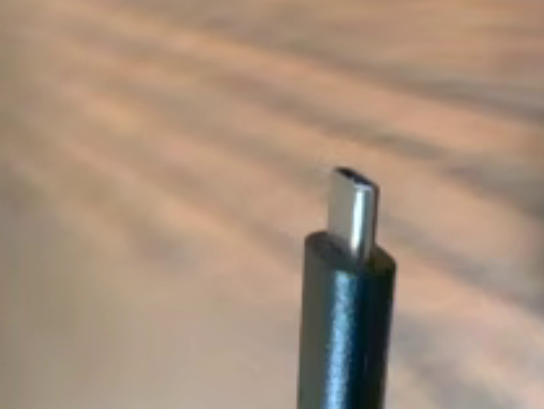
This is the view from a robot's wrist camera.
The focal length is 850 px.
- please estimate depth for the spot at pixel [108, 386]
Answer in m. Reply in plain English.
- Measured from the camera, the spot at pixel [108, 386] is 0.231 m away.
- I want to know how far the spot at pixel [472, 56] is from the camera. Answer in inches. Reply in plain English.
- Looking through the camera, the spot at pixel [472, 56] is about 4.3 in away.
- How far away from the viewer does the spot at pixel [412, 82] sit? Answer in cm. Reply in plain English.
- Seen from the camera, the spot at pixel [412, 82] lies at a depth of 11.8 cm.
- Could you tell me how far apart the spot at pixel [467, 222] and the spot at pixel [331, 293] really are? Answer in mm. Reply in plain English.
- The estimated distance from the spot at pixel [331, 293] to the spot at pixel [467, 222] is 45 mm.
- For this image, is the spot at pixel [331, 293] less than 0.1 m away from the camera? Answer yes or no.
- Yes
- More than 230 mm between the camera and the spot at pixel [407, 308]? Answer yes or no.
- No
